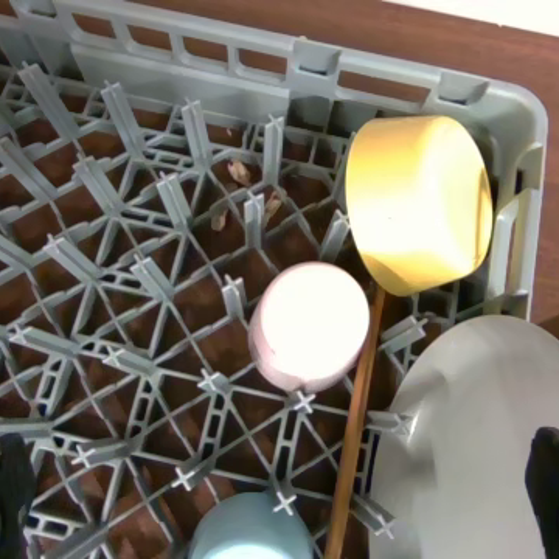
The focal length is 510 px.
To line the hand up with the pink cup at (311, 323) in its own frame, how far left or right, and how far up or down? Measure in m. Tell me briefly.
It's 0.015 meters to the right and 0.067 meters down.
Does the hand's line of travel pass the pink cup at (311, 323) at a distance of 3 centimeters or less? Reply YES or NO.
NO.
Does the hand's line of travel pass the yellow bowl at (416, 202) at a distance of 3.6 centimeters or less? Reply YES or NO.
NO.
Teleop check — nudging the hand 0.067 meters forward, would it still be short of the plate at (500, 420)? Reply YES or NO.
YES.
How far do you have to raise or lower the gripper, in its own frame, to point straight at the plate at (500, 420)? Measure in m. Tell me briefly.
You'd move 0.106 meters down.
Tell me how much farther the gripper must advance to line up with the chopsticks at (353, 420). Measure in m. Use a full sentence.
Only counting the approach direction, the chopsticks at (353, 420) is forward of the fingertip plane by 0.187 meters.
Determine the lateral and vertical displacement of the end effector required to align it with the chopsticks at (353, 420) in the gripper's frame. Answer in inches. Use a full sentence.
It's 1.8 inches to the right and 6.2 inches down in the gripper's frame.
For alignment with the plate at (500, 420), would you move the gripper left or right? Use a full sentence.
Relative to my fingers, the plate at (500, 420) is on my right.
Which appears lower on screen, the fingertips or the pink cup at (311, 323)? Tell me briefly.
In the frame, the fingertips appear lower than the pink cup at (311, 323).
